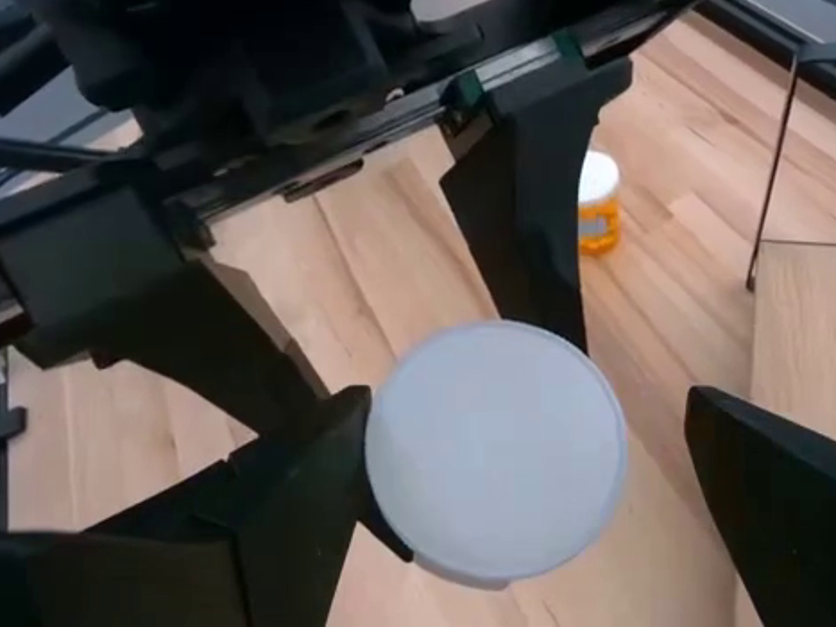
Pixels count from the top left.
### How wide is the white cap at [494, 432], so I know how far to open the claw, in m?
Somewhere near 0.044m.

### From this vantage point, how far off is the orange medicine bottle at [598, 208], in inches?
That's 15.1in.

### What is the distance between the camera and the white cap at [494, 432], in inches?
The camera is 3.9in from the white cap at [494, 432].

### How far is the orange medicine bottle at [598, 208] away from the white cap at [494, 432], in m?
The distance is about 0.308m.

